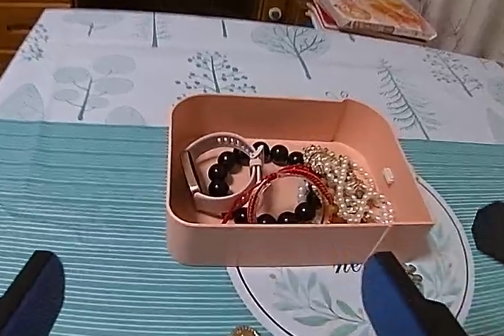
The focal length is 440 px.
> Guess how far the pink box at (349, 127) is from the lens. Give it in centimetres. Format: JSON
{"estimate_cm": 36.5}
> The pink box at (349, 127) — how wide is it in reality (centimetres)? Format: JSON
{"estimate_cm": 18.2}
